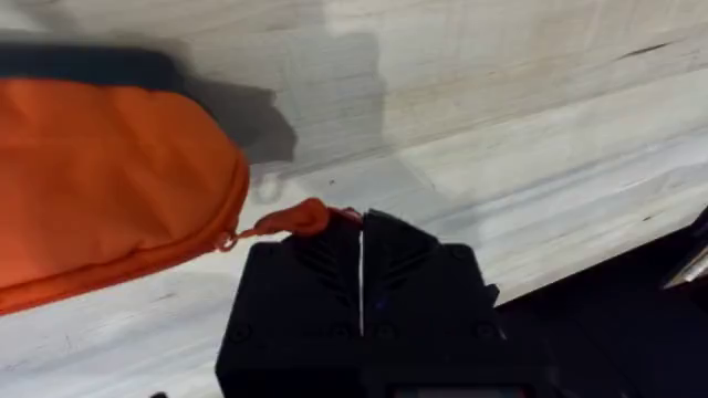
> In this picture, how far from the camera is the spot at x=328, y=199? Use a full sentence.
Relative to the camera, the spot at x=328, y=199 sits at a depth of 272 mm.
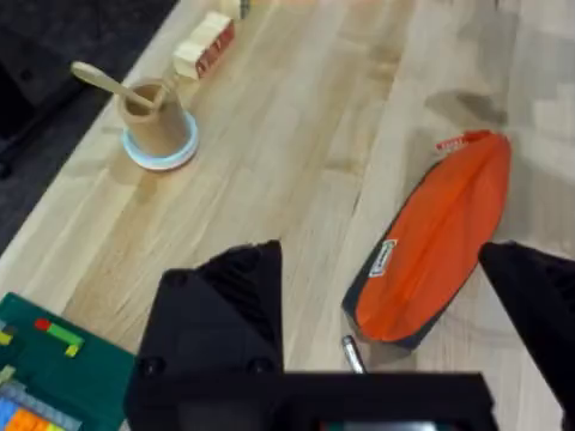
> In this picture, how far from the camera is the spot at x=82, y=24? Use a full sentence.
Relative to the camera, the spot at x=82, y=24 sits at a depth of 1823 mm.
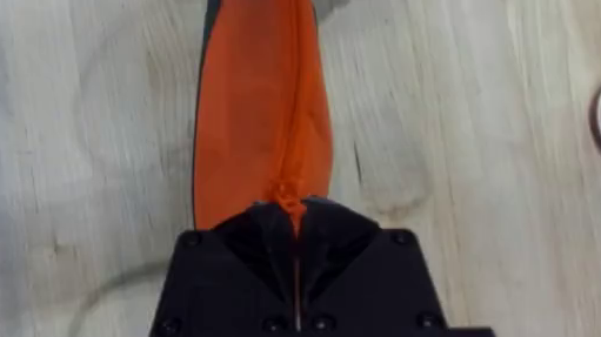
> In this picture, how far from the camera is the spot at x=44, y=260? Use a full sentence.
Relative to the camera, the spot at x=44, y=260 sits at a depth of 277 mm.
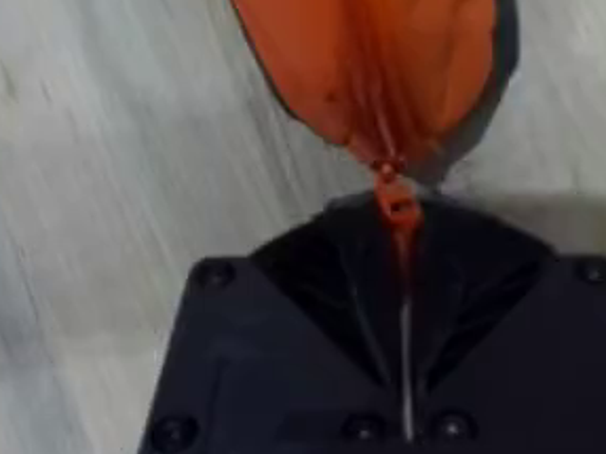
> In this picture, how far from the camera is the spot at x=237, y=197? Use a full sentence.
Relative to the camera, the spot at x=237, y=197 sits at a depth of 259 mm.
